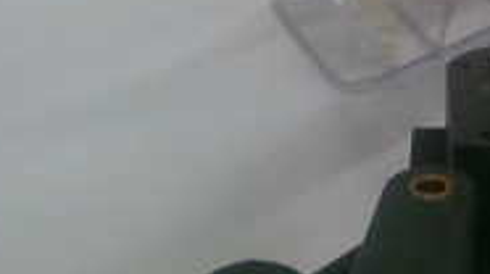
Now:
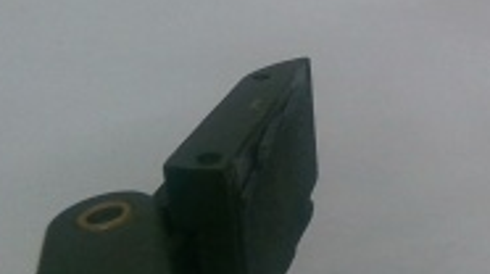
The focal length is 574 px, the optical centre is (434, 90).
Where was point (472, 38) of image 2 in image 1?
[168, 121]
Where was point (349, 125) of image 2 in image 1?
[4, 266]
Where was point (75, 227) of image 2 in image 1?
on the gripper
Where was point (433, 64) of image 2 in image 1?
[117, 164]
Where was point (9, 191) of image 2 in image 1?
out of view
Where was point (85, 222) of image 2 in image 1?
on the gripper
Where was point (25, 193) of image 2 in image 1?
out of view
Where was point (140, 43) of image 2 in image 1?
out of view
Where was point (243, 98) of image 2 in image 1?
on the gripper
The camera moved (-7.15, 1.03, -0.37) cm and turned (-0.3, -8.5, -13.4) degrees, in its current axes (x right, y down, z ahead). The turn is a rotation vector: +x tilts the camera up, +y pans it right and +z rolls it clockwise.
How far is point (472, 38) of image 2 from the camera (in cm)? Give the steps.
In image 1: (168, 121)
Lens distortion: small
With the camera's turn undone = (168, 121) rotated by (0.3, 8.5, 13.4) degrees = (265, 67)
Disparity in x = 265 − 472 = -207 px
Pixels from centre = 265 − 434 = -169 px
Depth = (focal length × move right − pixels from centre × move ahead) / disparity = (574 × (-7.15) − (-169) × (-0.37)) / (-207) = (-4104.1 − 62.53) / (-207) = -4166.63 / (-207) = 20.1 cm
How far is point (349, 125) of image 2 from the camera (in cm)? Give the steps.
In image 1: (4, 266)
Lens distortion: too large to triangulate
Estimated depth ≈ 16.7 cm
